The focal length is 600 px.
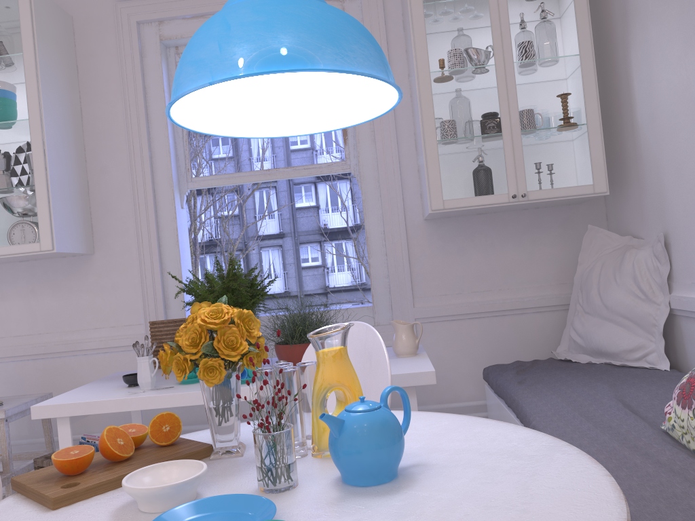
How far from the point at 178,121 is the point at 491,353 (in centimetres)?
220

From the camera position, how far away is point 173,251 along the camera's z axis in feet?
10.8

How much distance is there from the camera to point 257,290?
9.08 feet

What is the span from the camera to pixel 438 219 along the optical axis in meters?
3.18

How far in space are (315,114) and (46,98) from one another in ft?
6.21

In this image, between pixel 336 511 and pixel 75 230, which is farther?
pixel 75 230

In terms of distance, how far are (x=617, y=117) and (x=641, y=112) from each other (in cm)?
26

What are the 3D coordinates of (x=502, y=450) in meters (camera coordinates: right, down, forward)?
(0.30, 0.37, 1.18)

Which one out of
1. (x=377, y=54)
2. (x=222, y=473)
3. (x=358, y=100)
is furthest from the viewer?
(x=358, y=100)

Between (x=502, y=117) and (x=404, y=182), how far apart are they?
0.63 meters

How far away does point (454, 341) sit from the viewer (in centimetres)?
317

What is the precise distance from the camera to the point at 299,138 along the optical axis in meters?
3.38

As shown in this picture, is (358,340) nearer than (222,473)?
No

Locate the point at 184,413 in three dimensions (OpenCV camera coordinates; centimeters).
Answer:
(-88, 83, 325)

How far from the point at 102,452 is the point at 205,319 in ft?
1.18

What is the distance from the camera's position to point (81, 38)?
130 inches

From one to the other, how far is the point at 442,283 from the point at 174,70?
191cm

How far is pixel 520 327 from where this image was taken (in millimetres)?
3149

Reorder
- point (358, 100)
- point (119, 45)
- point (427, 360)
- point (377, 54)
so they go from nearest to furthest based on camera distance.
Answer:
1. point (377, 54)
2. point (358, 100)
3. point (427, 360)
4. point (119, 45)

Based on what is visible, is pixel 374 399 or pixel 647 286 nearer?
pixel 374 399

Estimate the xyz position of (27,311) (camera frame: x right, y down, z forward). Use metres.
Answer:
(-1.76, 0.28, 3.30)

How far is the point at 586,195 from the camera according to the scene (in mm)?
2757

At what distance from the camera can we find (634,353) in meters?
2.55
